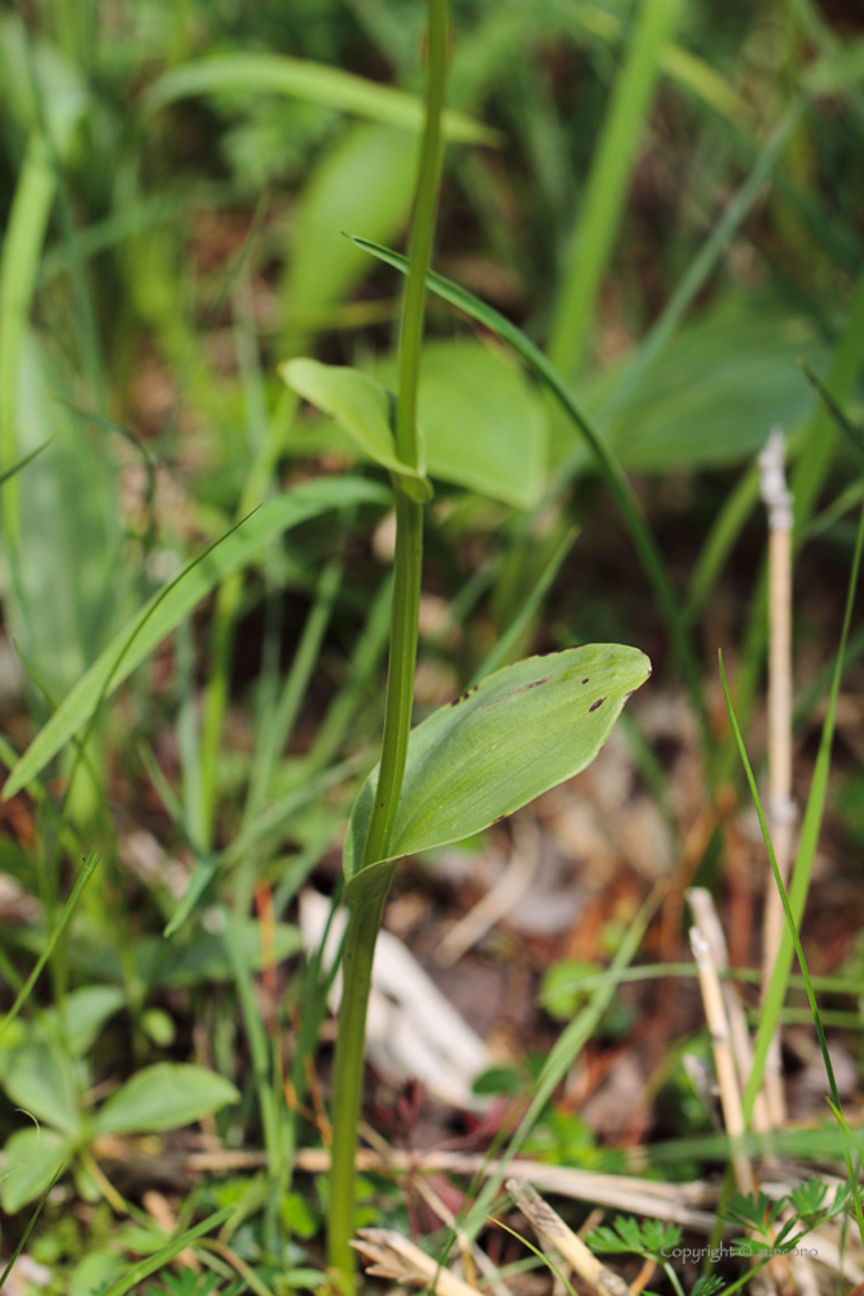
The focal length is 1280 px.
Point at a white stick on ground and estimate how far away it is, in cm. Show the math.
Pixel: (778, 730)
Opposite edges: (778, 428), (778, 1125)
Size in pixels = 1125 - 428 = 697 px
Real size ≈ 15.4 cm
Depth = focal length * real size / size in pixels = 1280 * 15.4 / 697 = 28.3 cm
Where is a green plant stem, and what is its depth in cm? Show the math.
Pixel: (352, 1074)
Opposite edges: (340, 1287), (392, 864)
Size in pixels = sqrt((392 - 340)^2 + (1287 - 864)^2) = 426 px
Real size ≈ 7.2 cm
Depth = focal length * real size / size in pixels = 1280 * 7.2 / 426 = 21.6 cm
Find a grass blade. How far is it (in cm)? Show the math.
Pixel: (310, 91)
Opposite edges: (165, 73), (499, 135)
Size in pixels = sqrt((499 - 165)^2 + (135 - 73)^2) = 340 px
Real size ≈ 9.3 cm
Depth = focal length * real size / size in pixels = 1280 * 9.3 / 340 = 35.0 cm
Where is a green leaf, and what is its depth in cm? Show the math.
Pixel: (597, 448)
Opposite edges: (352, 235), (708, 735)
Size in pixels = sqrt((708 - 352)^2 + (735 - 235)^2) = 614 px
Real size ≈ 12.8 cm
Depth = focal length * real size / size in pixels = 1280 * 12.8 / 614 = 26.7 cm
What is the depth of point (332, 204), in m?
0.429
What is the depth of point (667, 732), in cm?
38.4
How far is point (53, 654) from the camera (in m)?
0.304
